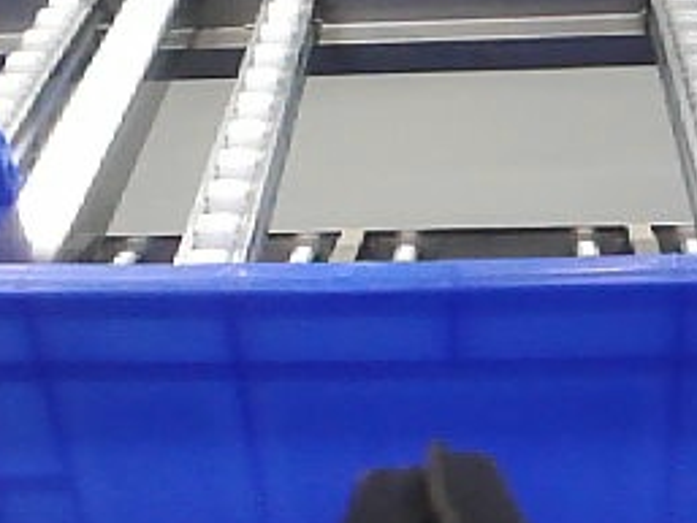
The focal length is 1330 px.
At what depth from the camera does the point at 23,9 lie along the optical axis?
1.08 meters

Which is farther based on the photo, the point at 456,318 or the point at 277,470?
the point at 277,470

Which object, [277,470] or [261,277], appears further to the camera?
[277,470]

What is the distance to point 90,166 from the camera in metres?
0.78

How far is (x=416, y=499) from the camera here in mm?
106

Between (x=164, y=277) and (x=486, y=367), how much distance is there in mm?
106

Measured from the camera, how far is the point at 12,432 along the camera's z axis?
0.46 meters

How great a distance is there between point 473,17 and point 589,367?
690mm

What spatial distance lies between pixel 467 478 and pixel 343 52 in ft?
3.23

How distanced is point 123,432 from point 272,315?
73 millimetres

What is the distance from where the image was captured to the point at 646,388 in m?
0.42

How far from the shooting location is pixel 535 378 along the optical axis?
1.392 feet

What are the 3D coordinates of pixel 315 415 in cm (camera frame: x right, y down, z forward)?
(-1.1, 5.0, 44.0)

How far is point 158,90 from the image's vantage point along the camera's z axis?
0.92m

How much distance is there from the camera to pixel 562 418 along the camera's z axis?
0.43 metres

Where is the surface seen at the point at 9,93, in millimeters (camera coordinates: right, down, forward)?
(-229, -114, 912)

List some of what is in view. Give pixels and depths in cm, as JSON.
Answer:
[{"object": "box", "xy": [437, 291], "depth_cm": 40.8}]
